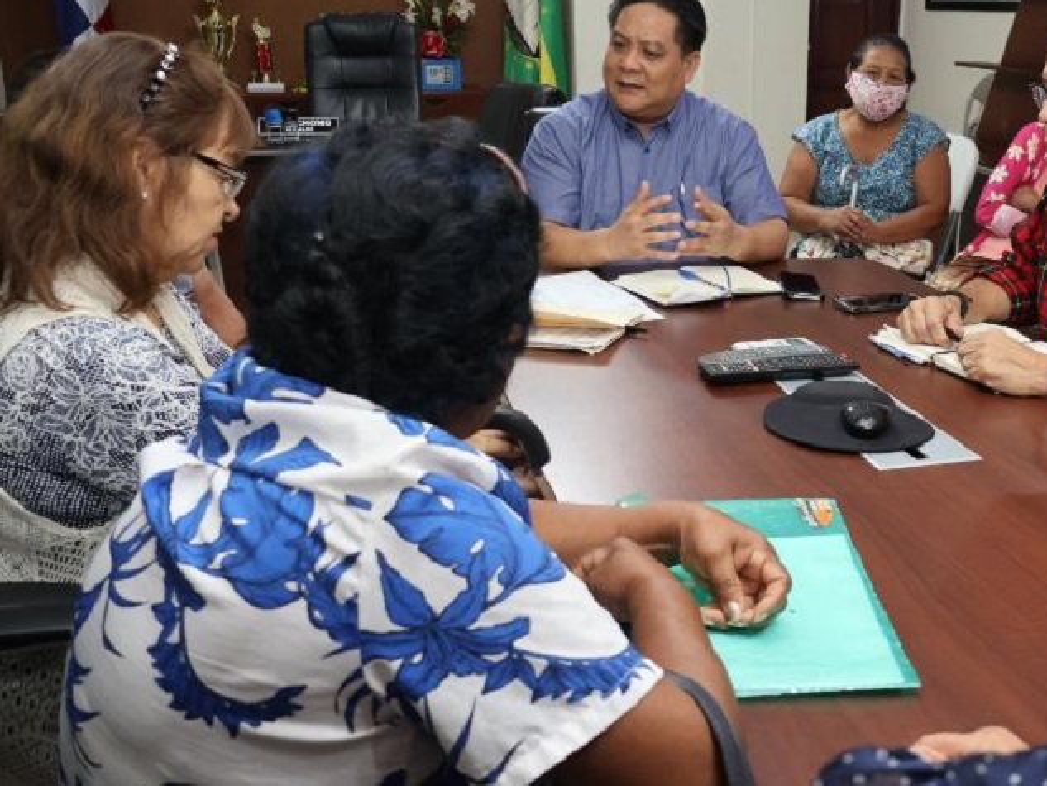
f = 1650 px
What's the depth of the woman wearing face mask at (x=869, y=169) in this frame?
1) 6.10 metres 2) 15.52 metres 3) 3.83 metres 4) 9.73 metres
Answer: 3) 3.83 metres
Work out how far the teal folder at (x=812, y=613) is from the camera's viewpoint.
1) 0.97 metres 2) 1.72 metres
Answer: 2) 1.72 metres
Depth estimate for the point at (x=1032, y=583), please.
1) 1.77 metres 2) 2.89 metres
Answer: 1) 1.77 metres
